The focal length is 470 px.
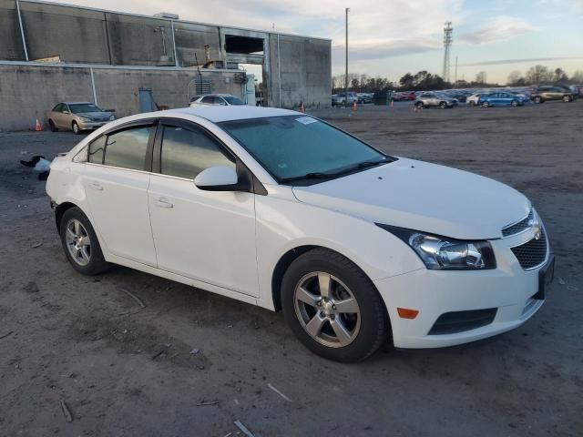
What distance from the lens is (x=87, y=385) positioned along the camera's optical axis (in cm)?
300

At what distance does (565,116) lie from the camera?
27484 mm

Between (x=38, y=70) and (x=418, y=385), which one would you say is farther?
(x=38, y=70)

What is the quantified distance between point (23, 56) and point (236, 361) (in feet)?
138

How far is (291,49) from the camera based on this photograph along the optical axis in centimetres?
5222

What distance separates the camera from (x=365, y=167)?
389 cm

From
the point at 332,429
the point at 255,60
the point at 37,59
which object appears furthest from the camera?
the point at 255,60

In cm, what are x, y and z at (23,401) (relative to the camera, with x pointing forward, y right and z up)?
(286, -162, -110)

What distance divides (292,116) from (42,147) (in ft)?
49.7

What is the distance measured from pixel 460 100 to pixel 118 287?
59811mm

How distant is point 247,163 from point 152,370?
1552 mm

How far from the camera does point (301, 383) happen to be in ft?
9.61

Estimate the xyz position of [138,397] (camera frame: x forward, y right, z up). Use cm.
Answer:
(287, -92, -108)

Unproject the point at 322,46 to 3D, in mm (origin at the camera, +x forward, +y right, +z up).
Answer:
(56469, 3751, 20494)

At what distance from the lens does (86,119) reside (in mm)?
22156

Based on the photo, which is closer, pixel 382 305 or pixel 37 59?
pixel 382 305

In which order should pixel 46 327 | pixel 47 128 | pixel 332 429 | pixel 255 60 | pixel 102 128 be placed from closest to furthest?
1. pixel 332 429
2. pixel 46 327
3. pixel 102 128
4. pixel 47 128
5. pixel 255 60

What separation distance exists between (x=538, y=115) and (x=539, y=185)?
25490 millimetres

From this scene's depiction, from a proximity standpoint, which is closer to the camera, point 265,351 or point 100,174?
point 265,351

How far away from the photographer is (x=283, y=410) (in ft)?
8.86

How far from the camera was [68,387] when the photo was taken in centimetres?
298

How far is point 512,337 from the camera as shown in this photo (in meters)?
3.35

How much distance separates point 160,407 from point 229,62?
49088mm
